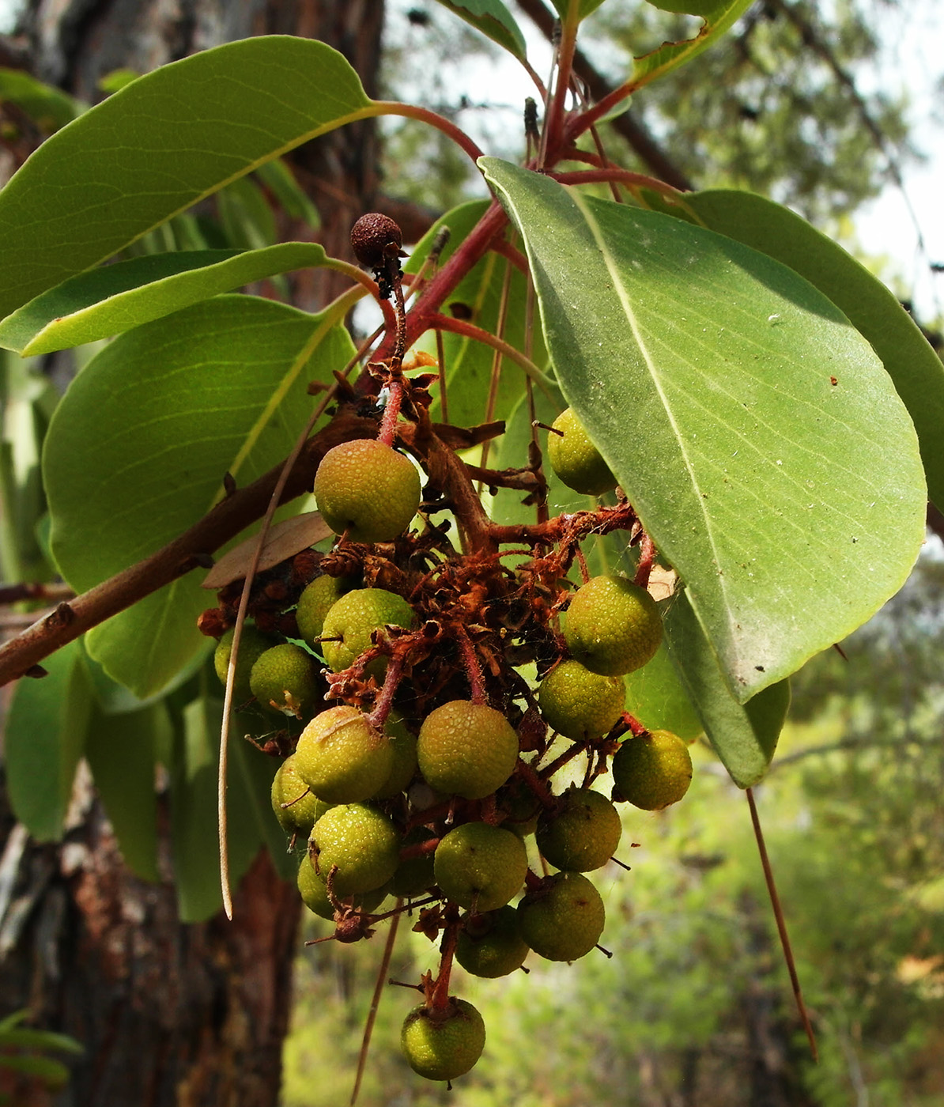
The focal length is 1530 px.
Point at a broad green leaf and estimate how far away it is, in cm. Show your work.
Pixel: (728, 421)
Opposite edges: (489, 160), (861, 620)
Size in pixels = √((861 - 489)² + (620 - 160)²) = 592 px
Real size ≈ 6.5 cm
Distance from the camera = focal length · real size / size in pixels = 1530 · 6.5 / 592 = 16.8 cm
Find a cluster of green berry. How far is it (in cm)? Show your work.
Pixel: (455, 719)
Opposite edges: (382, 262), (475, 1059)
Size in pixels = √((475 - 382)² + (1059 - 262)²) = 802 px
Real size ≈ 9.2 cm
Distance from the camera = focal length · real size / size in pixels = 1530 · 9.2 / 802 = 17.6 cm
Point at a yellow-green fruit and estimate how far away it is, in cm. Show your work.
Pixel: (367, 490)
Opposite edges: (322, 459), (409, 523)
Size in pixels = √((409 - 322)² + (523 - 459)²) = 108 px
Real size ≈ 1.2 cm
Distance from the camera = focal length · real size / size in pixels = 1530 · 1.2 / 108 = 17.0 cm
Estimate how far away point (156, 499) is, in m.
0.243
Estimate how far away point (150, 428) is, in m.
0.239
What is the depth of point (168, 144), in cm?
20.9
